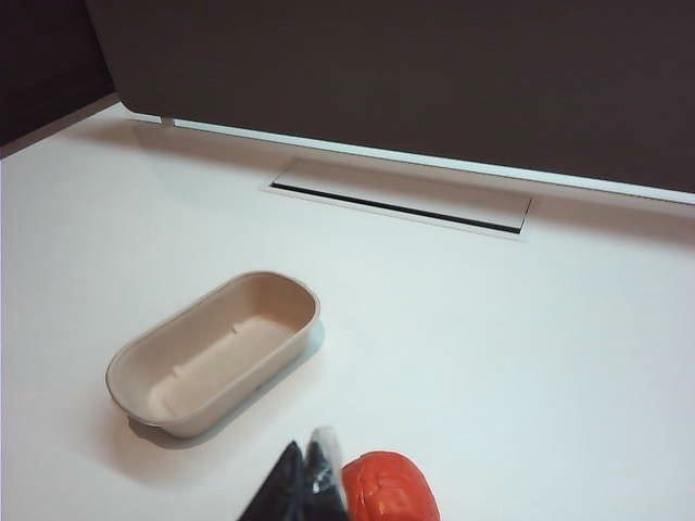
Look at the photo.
**How far should you strafe to line up with the lunchbox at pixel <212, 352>? No need to be exact.**
My estimate is 5 inches to the left.

**How far should the hand move laterally to line up with the orange? No need to be exact.**
1 inch to the right.

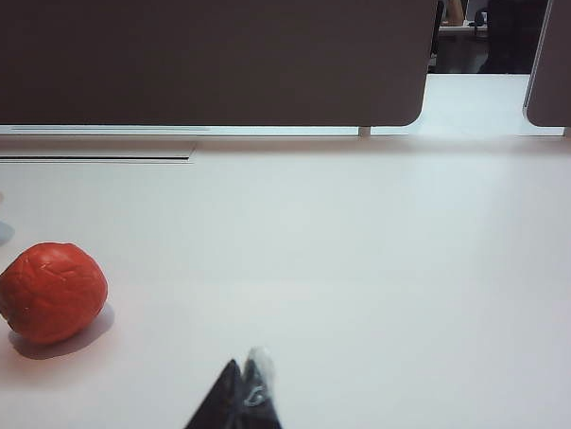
**How far should you strafe to line up with the orange at pixel <49, 291>? No need to be exact.**
My estimate is 6 inches to the left.

